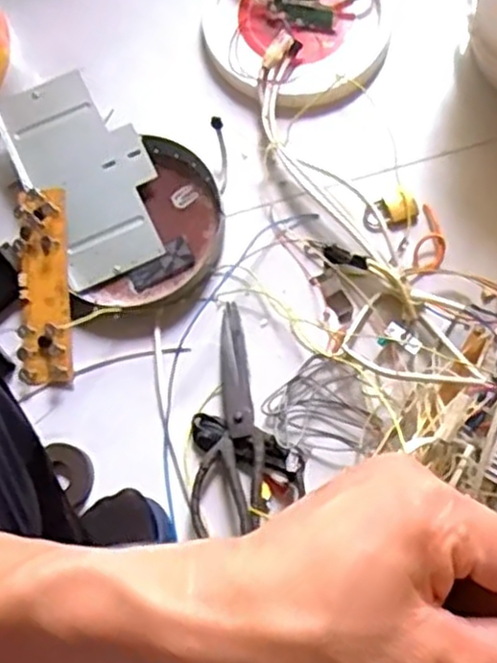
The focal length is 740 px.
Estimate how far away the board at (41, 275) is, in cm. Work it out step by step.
Endpoints: (45, 190), (45, 386)
Physical size ≈ 21.0 cm
Size in pixels = 386 − 190 = 196 px
Depth = focal length × physical size ÷ size in pixels = 740 × 21.0 ÷ 196 = 79.3 cm
